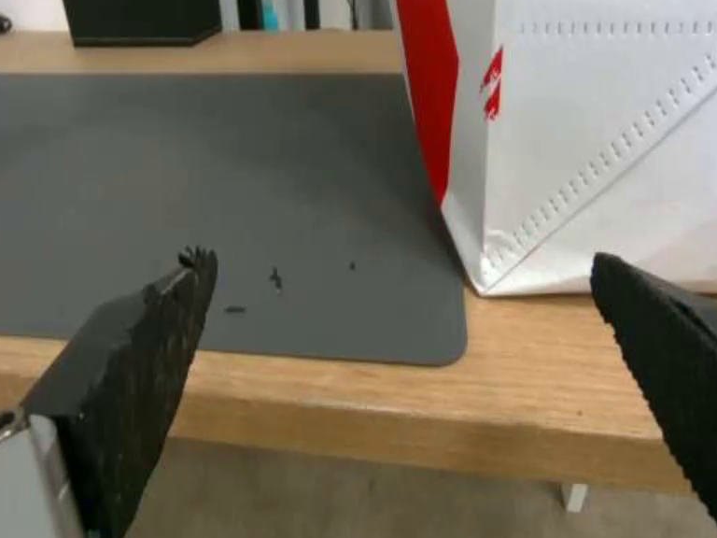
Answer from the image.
Of the surface at 693,355 and the surface at 559,110, the one in front from the camera's view is the surface at 693,355.
Relative to the camera, the surface at 696,378 sits at a depth of 8.9 cm.
From where the picture was taken, the surface at 267,138 is about 42.7 cm away.
The surface at 327,179 is at a depth of 36.4 cm.
